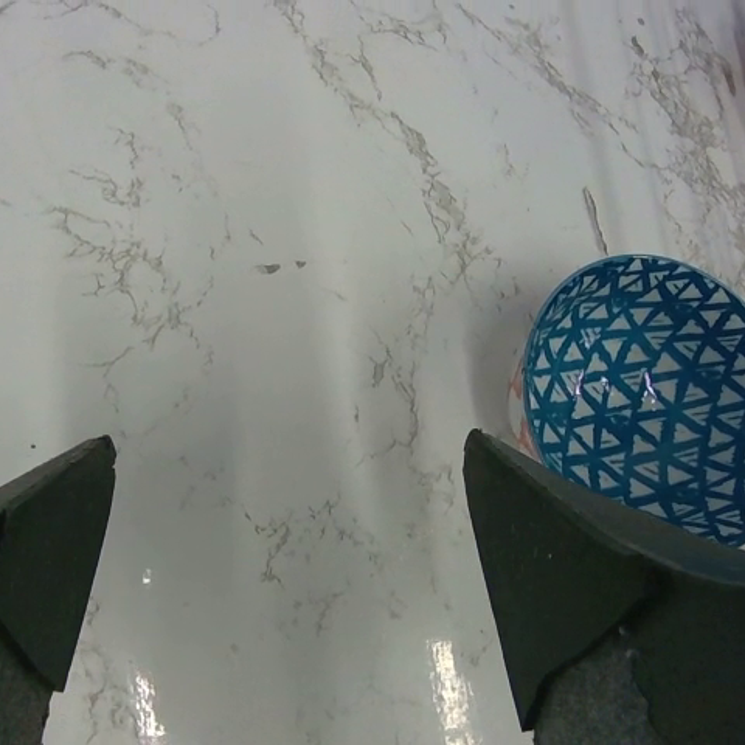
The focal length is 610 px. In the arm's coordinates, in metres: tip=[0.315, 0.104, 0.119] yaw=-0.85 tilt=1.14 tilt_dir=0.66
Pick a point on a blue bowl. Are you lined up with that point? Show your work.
Blue bowl: pixel (652, 371)
Where the gripper would land, going straight down: (259, 485)
Gap right in the image: about 0.176 m
Gap up in the image: about 0.049 m
Image right, in the arm's axes = (cos(yaw), sin(yaw)) = (cos(-0.85), sin(-0.85)) = (0.660, -0.751)
Image up, in the arm's axes = (-sin(yaw), cos(yaw)) = (0.751, 0.660)
Move = gap right * image right + gap up * image up = 0.176 * (0.660, -0.751) + 0.049 * (0.751, 0.660) = (0.153, -0.100) m
Goal = tip + move = (0.315, 0.104) + (0.153, -0.100) = (0.468, 0.004) m
Distance to move = sqrt(0.153^2 + (-0.100)^2) = 0.183 m
Lined up (within 0.02 m)? 0.183 >= 0.02, so no
